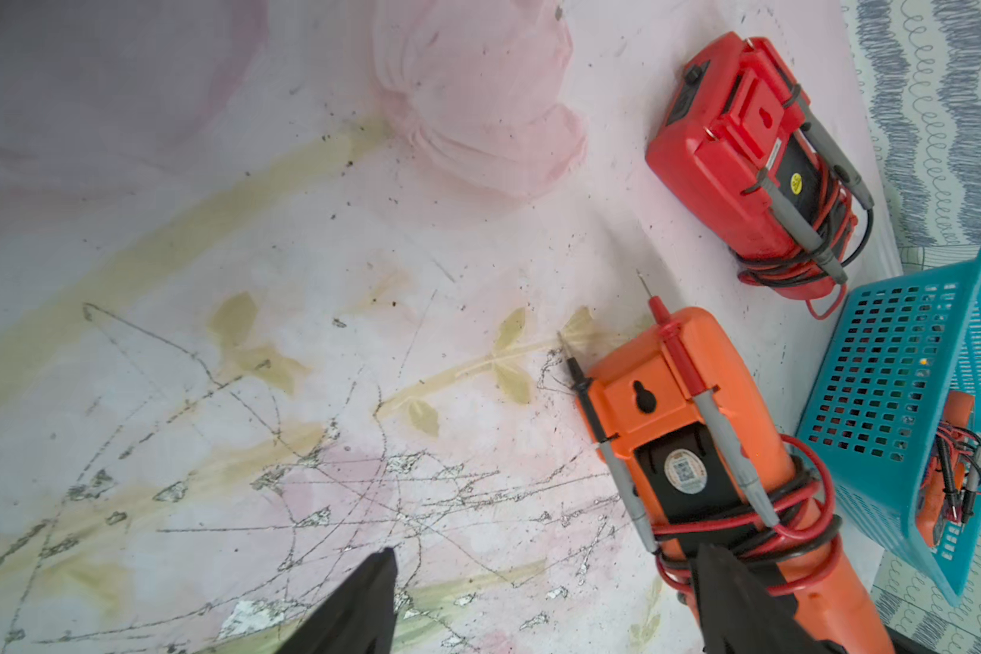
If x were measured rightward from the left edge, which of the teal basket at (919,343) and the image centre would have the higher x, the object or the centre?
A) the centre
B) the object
B) the object
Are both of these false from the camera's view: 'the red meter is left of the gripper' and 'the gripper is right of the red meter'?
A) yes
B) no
A) yes
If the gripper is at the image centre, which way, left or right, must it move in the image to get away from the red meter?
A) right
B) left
B) left
